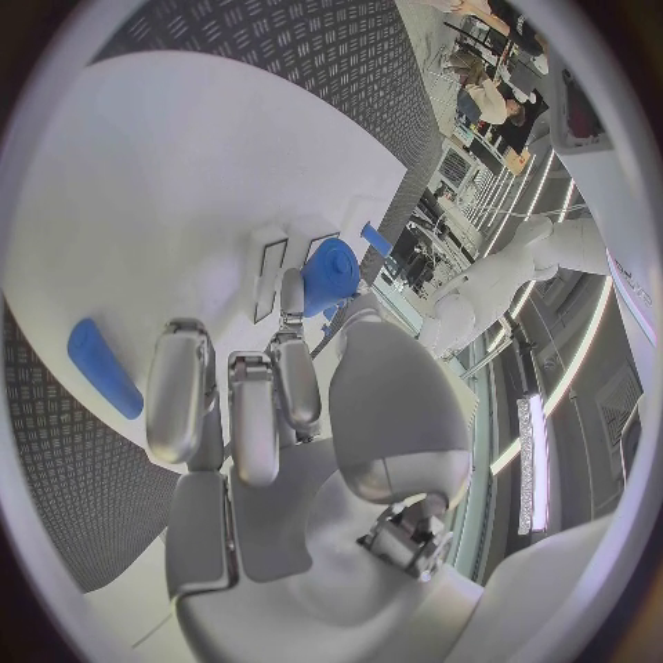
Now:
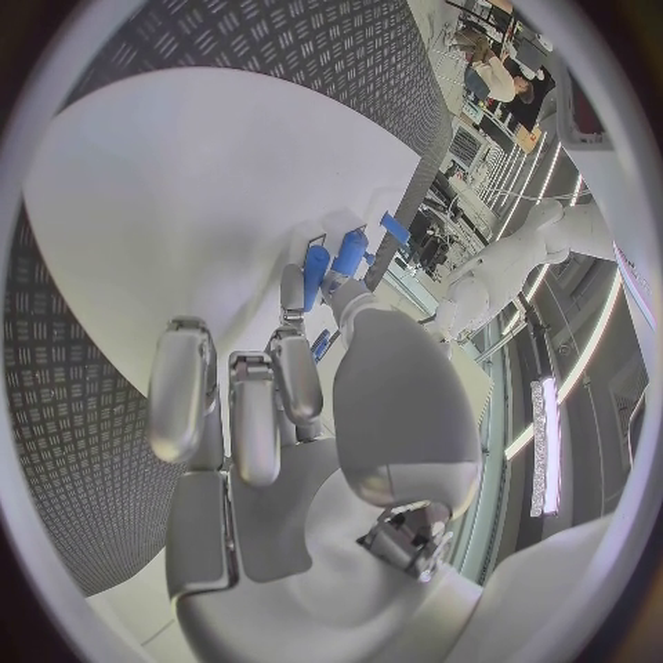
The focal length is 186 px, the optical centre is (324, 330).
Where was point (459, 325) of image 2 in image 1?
[443, 343]
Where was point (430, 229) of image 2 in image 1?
[417, 247]
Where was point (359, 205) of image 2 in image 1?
[336, 211]
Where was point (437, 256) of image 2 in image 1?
[423, 273]
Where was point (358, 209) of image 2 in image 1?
[336, 216]
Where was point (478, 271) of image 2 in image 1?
[464, 288]
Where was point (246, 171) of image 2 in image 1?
[190, 162]
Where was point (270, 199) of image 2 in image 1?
[220, 195]
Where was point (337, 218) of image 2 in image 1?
[307, 223]
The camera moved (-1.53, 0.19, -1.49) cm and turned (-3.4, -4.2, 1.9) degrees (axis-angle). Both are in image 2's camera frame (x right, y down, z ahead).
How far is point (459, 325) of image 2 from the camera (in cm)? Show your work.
In image 1: (443, 343)
Lens distortion: too large to triangulate
Estimated depth ≈ 30.2 cm
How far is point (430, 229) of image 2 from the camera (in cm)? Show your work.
In image 1: (417, 247)
Lens distortion: too large to triangulate
Estimated depth ≈ 137.7 cm
